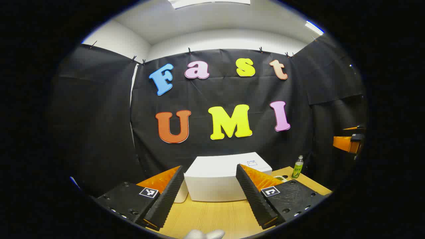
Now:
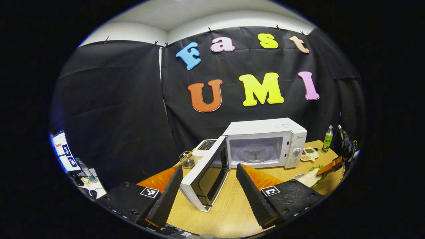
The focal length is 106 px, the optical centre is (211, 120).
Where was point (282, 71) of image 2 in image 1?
[253, 102]
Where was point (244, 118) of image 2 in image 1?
[211, 151]
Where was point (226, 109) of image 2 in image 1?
[193, 141]
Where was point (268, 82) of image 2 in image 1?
[237, 115]
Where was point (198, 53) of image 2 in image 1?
[171, 78]
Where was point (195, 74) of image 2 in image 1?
[164, 101]
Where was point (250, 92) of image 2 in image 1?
[218, 126]
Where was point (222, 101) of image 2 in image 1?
[190, 133]
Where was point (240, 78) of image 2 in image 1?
[209, 110]
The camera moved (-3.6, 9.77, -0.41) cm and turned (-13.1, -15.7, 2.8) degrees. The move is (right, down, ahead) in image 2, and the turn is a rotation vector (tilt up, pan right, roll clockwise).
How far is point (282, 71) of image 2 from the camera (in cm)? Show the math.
Match in image 1: (253, 102)
Lens distortion: too large to triangulate
Depth ≈ 64.2 cm
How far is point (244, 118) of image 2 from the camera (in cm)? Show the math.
Match in image 1: (211, 151)
Lens distortion: too large to triangulate
Depth ≈ 80.4 cm
